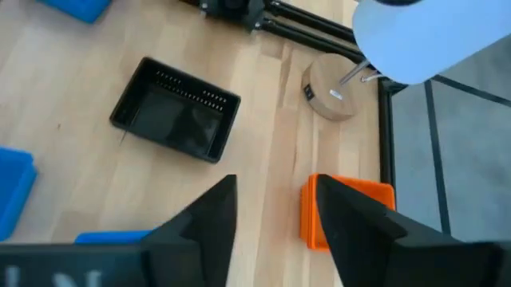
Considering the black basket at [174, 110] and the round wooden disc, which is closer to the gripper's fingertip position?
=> The black basket
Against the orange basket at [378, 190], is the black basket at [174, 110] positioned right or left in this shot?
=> Left
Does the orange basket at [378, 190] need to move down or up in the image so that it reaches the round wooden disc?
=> Up
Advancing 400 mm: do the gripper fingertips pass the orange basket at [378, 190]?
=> Yes
